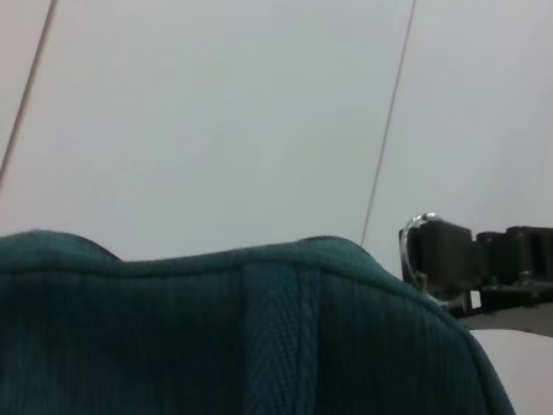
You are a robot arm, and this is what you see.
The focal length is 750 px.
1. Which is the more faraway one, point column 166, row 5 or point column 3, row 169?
It's point column 166, row 5.
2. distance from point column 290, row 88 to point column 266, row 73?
Roughly 3.0 cm.
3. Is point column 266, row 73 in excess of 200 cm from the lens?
Nope.
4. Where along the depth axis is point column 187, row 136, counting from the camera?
The depth is 57.0 cm.
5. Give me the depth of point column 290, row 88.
About 64.4 cm from the camera.
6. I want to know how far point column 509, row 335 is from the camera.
Depth: 94.8 cm.
